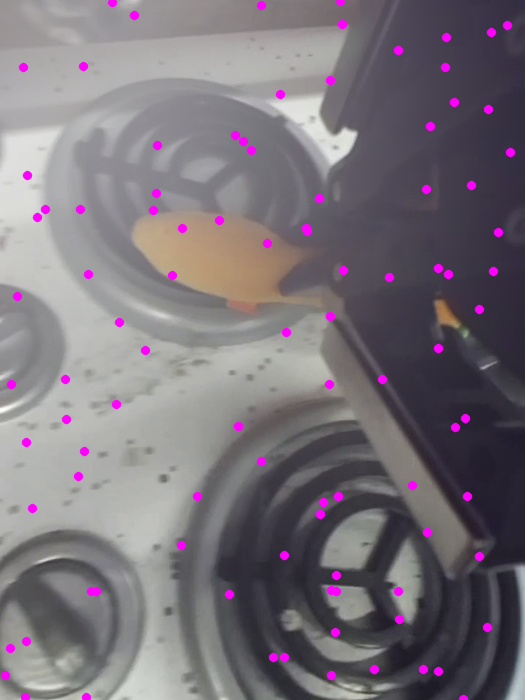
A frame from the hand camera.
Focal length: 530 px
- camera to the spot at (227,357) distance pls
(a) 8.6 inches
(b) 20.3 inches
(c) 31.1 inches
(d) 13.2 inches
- (a)
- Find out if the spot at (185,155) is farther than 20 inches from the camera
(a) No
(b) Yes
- (a)
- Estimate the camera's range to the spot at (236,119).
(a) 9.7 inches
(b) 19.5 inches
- (a)
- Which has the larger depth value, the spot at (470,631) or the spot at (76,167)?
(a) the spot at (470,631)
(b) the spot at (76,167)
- (b)
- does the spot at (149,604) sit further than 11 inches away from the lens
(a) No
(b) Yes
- (a)
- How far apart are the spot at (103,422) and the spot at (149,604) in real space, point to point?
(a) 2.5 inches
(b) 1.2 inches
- (a)
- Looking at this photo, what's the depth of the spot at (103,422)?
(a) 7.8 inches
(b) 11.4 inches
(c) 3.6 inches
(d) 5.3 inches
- (a)
